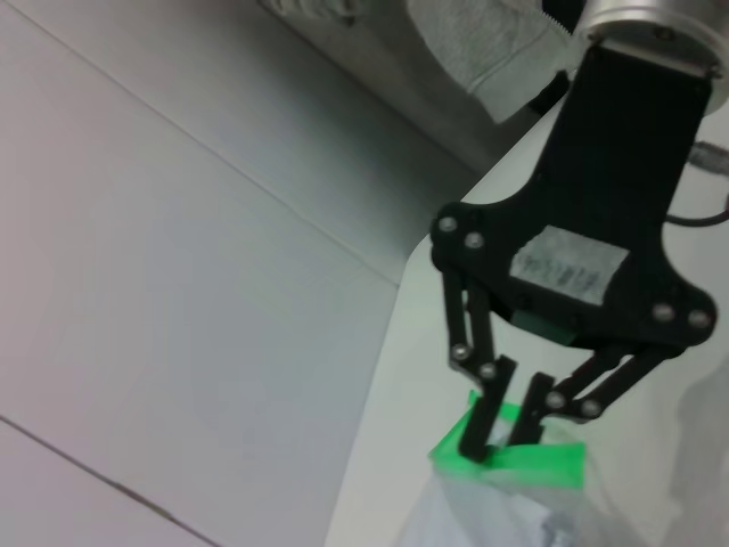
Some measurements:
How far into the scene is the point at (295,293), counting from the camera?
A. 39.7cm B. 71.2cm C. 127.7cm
B. 71.2cm
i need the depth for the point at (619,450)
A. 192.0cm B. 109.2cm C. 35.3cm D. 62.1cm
C. 35.3cm
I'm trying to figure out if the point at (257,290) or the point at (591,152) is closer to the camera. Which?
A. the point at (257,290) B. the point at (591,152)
B. the point at (591,152)
